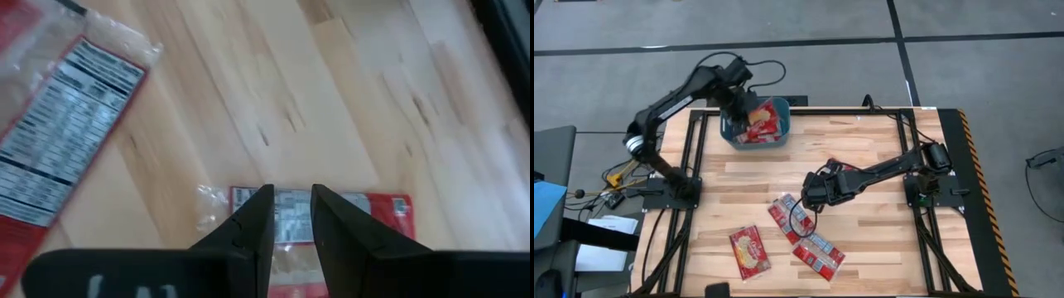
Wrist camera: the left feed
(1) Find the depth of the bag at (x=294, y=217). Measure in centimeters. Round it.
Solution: Close to 20 cm.
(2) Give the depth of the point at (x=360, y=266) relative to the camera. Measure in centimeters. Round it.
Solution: Roughly 7 cm.
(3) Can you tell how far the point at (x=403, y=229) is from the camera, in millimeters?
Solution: Depth: 231 mm.
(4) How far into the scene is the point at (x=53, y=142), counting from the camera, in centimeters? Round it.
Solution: Maybe 15 cm.
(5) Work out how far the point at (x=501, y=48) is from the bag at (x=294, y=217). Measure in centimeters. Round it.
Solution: Just about 33 cm.
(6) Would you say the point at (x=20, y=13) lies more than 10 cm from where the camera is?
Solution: yes
